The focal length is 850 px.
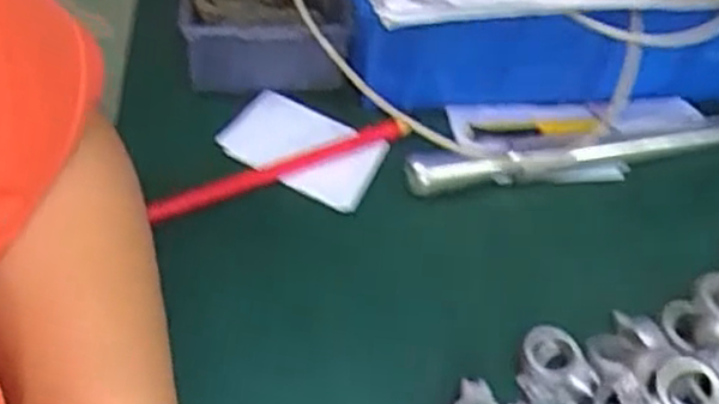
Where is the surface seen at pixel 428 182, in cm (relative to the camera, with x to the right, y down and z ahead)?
(3.7, -1.0, 46.8)

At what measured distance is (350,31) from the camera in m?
0.47

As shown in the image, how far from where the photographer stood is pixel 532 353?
0.40m

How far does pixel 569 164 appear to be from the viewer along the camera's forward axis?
49.0cm

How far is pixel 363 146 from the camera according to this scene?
48.3cm

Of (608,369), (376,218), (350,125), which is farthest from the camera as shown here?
(350,125)

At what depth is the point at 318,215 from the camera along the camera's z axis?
18.19 inches

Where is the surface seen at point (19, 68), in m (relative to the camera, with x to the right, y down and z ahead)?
(-0.112, -0.044, 0.277)

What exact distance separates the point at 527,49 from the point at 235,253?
187 millimetres

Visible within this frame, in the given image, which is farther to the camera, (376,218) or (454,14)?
(376,218)

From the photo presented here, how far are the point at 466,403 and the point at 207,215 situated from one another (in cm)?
16.5

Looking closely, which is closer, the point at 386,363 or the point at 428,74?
the point at 386,363

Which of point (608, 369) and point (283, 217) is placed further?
point (283, 217)

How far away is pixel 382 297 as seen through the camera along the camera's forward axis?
1.403ft

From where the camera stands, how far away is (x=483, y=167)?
0.47m

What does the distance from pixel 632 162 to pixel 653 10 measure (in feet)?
0.31

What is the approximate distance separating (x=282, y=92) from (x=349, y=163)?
0.07 meters

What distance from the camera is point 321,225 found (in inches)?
17.96

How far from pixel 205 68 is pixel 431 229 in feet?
0.55

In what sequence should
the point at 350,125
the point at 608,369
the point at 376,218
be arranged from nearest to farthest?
1. the point at 608,369
2. the point at 376,218
3. the point at 350,125

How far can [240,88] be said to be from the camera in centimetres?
51.6

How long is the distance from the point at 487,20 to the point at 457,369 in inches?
6.59

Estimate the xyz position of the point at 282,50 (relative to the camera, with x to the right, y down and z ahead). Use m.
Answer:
(-0.043, -0.084, 0.475)
